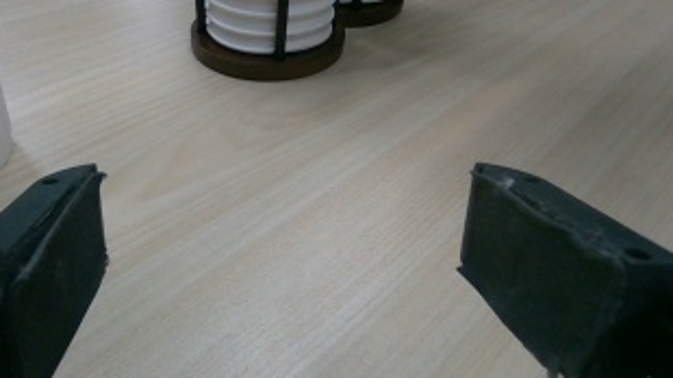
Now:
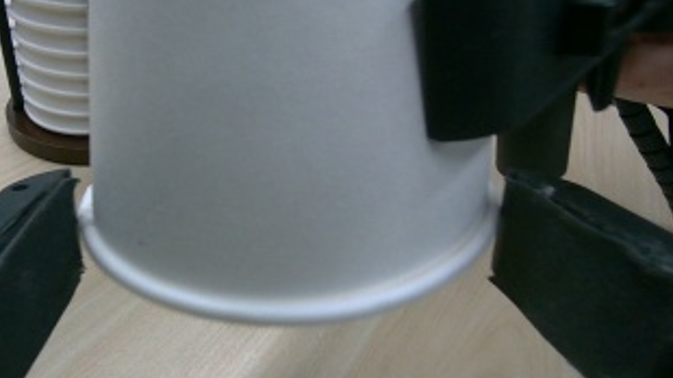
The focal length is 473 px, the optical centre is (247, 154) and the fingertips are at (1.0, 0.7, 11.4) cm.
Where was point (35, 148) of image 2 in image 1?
[219, 65]
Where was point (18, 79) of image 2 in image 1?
[203, 4]
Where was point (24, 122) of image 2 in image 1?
[208, 43]
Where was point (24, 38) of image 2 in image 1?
out of view
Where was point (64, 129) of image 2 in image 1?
[245, 47]
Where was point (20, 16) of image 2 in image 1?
out of view
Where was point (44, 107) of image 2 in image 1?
[230, 27]
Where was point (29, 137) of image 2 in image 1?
[215, 55]
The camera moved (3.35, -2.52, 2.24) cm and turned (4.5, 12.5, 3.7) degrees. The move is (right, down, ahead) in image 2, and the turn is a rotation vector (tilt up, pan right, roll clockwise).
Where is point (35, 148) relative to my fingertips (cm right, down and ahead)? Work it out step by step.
Match in image 1: (219, 65)
Lens distortion: small
With the camera's turn undone = (219, 65) rotated by (-4.5, -12.5, -3.7) degrees = (109, 106)
Shift in x = 109 − 35 = 74 px
Pixels from centre = 109 − 247 = -138 px
Depth = (focal length × move right − pixels from centre × move ahead) ÷ shift = (473 × 3.35 − (-138) × 2.24) ÷ 74 = (1584.55 − (-309.12)) ÷ 74 = 1893.67 ÷ 74 = 25.6 cm
Right of the camera = (x − centre x) × depth ÷ focal length = (35 − 247) × 25.6 ÷ 473 = -11.5 cm
Down from the camera = (y − centre y) × depth ÷ focal length = (148 − 154) × 25.6 ÷ 473 = -0.3 cm
From the fingertips = (right, down, depth) − fingertips = (-11.5, -0.3, 25.6) − (1.0, 0.7, 11.4) = (-12.5, -1.0, 14.2) cm
Is that point where the fingertips would close? no
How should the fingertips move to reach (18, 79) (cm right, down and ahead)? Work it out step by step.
Match in image 1: (203, 4)
Lens distortion: small
With the camera's turn undone = (203, 4) rotated by (-4.5, -12.5, -3.7) degrees = (88, 45)
Shift in x = 88 − 18 = 70 px
Pixels from centre = 88 − 247 = -159 px
Depth = (focal length × move right − pixels from centre × move ahead) ÷ shift = (473 × 3.35 − (-159) × 2.24) ÷ 70 = (1584.55 − (-356.16)) ÷ 70 = 1940.71 ÷ 70 = 27.7 cm
Right of the camera = (x − centre x) × depth ÷ focal length = (18 − 247) × 27.7 ÷ 473 = -13.4 cm
Down from the camera = (y − centre y) × depth ÷ focal length = (79 − 154) × 27.7 ÷ 473 = -4.4 cm
From the fingertips = (right, down, depth) − fingertips = (-13.4, -4.4, 27.7) − (1.0, 0.7, 11.4) = (-14.4, -5.1, 16.3) cm
Is that point where the fingertips would close? no
